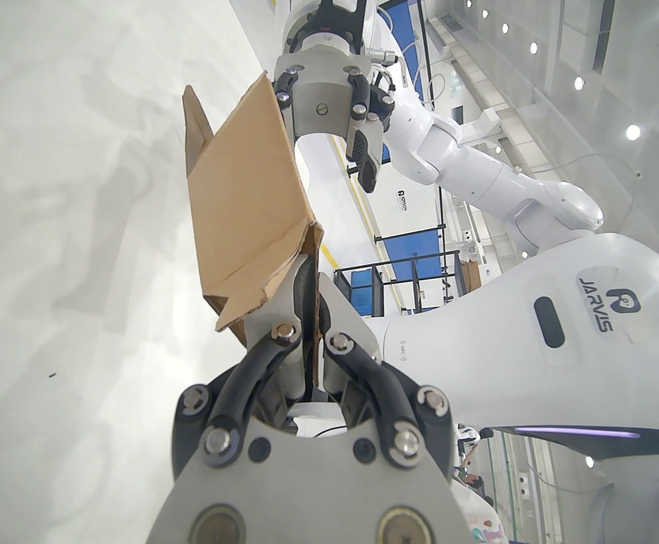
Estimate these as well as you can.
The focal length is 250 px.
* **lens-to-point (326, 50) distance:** 17 centimetres.
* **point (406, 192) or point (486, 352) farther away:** Point (406, 192).
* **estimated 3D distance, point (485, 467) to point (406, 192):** 494 centimetres.
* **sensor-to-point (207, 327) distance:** 30 centimetres.
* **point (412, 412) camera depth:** 7 centimetres.
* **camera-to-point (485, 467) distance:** 411 centimetres.
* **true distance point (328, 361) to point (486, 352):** 38 centimetres.
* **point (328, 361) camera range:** 9 centimetres.
